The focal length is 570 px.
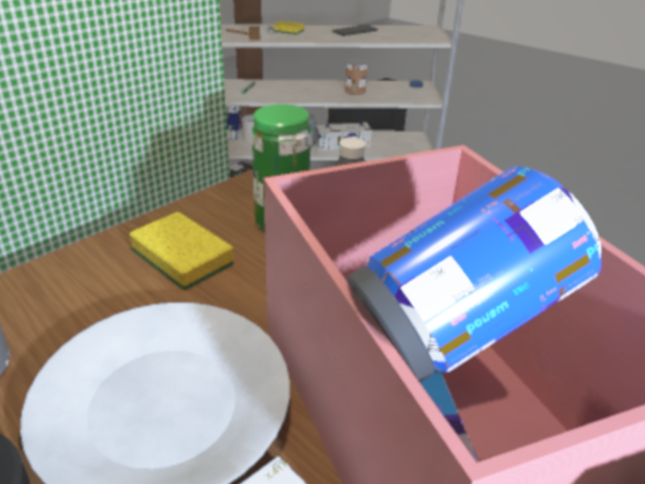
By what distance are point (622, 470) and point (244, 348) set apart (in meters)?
0.318

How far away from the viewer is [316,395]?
46.2cm

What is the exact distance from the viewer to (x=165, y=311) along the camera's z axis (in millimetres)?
562

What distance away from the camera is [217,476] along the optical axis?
0.419 metres

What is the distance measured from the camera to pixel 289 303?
485 millimetres

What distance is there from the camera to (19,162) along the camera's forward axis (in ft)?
2.197

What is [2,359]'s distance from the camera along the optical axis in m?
0.504

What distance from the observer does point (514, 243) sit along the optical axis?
1.071 ft

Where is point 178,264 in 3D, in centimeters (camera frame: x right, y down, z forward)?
(-15.9, 2.5, 61.8)

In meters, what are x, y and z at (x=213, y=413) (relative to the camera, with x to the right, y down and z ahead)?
(-0.094, 0.145, 0.483)

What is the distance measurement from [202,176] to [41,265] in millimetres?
313

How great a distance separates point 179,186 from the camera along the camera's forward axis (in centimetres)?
87.2
